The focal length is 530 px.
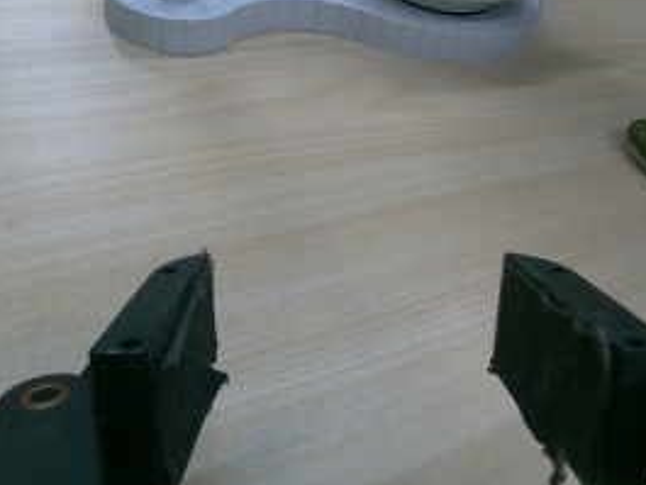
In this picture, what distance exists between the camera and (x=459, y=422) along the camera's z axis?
0.445 ft

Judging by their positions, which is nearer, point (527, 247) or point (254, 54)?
point (527, 247)

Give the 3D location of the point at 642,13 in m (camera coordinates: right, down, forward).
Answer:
(0.222, -0.159, 0.372)

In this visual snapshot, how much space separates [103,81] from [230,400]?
13.4 cm

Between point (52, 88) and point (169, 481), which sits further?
point (52, 88)

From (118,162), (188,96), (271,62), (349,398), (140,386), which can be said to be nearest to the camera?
(140,386)

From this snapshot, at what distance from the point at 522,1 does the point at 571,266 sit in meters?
0.178

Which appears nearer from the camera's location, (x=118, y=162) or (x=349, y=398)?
(x=349, y=398)

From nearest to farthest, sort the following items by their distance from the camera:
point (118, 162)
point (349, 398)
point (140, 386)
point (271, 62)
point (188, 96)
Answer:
point (140, 386)
point (349, 398)
point (118, 162)
point (188, 96)
point (271, 62)

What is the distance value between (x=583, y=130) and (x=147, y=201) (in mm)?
200

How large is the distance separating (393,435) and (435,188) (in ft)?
0.321

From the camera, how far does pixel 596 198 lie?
215 millimetres

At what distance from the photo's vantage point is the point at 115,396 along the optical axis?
0.068 meters

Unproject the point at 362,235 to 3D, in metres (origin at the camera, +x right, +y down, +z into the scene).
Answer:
(0.013, -0.002, 0.173)

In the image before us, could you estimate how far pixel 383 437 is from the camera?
12.9cm

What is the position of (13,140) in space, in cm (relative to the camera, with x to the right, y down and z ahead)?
(-9.8, -3.3, 16.6)

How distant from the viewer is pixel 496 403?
14.2 centimetres

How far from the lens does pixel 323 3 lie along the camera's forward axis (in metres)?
0.245

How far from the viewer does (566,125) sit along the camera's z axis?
0.815 feet

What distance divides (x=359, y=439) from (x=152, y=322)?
0.237 feet

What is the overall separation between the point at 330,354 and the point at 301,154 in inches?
3.20

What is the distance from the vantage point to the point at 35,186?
15.6 cm

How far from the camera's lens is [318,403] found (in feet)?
0.429
